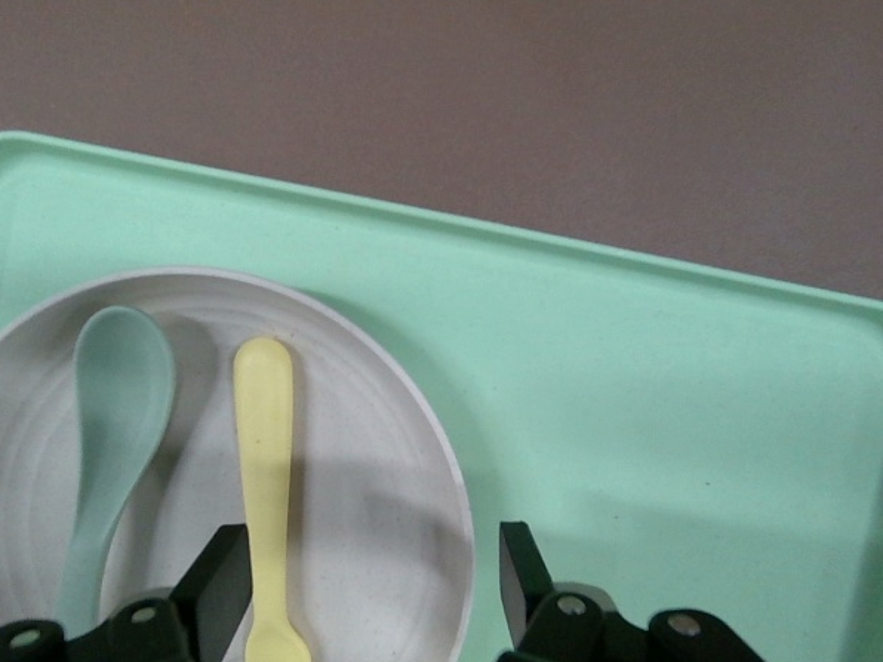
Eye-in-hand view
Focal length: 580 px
Operator: Along the gripper's axis, how far is the fork at pixel x=268, y=483 ahead of the jaws? Roughly is fine.
Robot: Around 4 cm
Operator: Test item: indicate whether the spoon at pixel x=110, y=422 is located left or right of the gripper.
Robot: Left
Operator: In gripper-forward terms, how far away is the spoon at pixel x=110, y=422 from the tips? Roughly is fine.
Robot: Around 5 cm
Operator: Move the jaws to point at the fork at pixel x=268, y=483: how far each way? Roughly is fine.
Robot: Left: 4 cm / up: 0 cm
